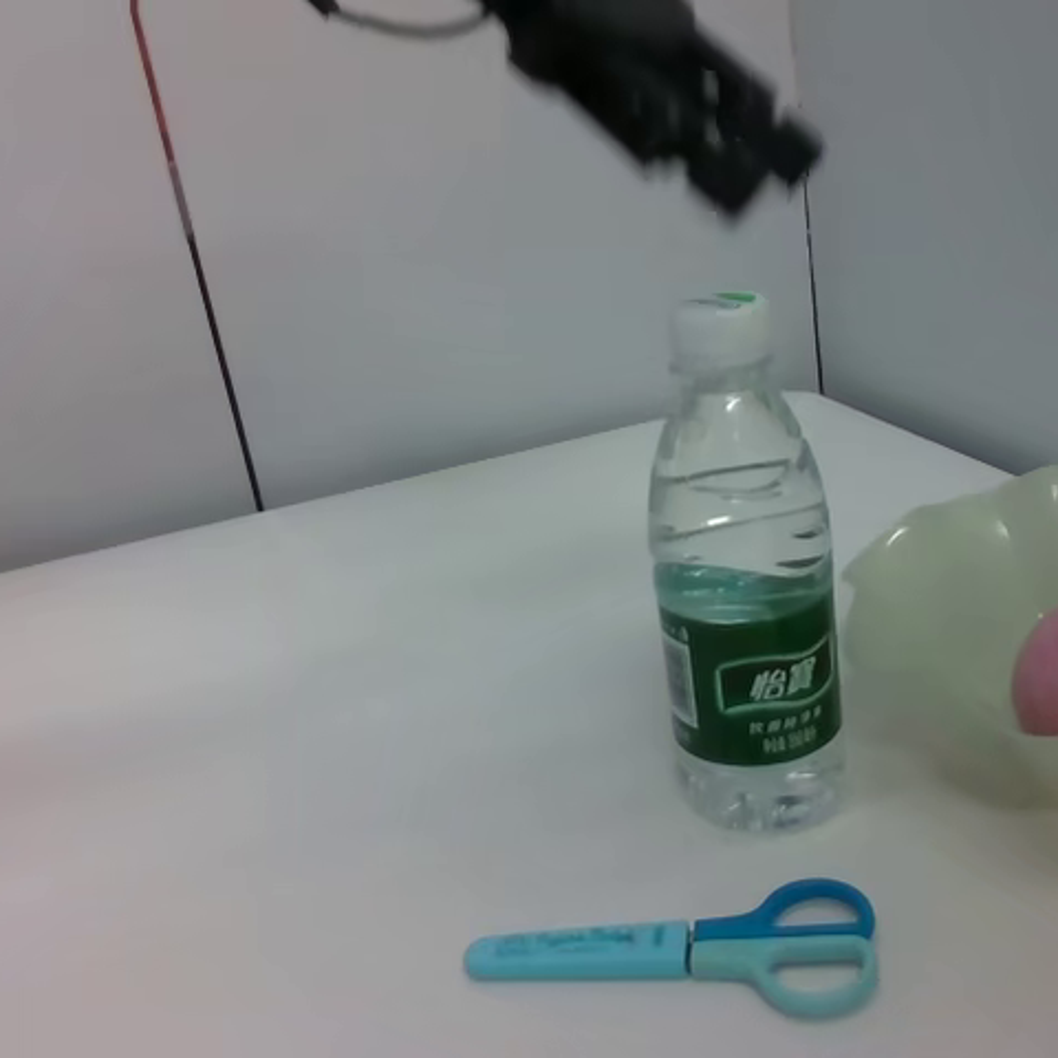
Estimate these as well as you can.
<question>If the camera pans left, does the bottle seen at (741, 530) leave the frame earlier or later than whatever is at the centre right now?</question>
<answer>earlier</answer>
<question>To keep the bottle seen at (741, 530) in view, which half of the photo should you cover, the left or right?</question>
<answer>left</answer>
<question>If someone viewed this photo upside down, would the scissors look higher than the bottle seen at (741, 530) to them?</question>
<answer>yes</answer>
